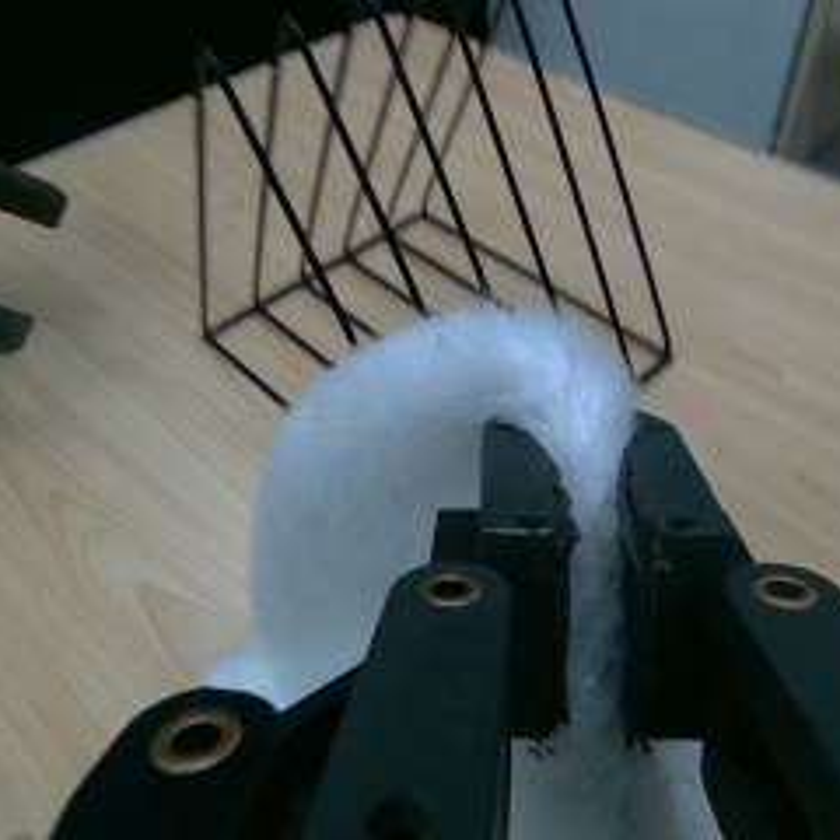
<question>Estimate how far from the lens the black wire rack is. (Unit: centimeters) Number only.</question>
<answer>51.5</answer>
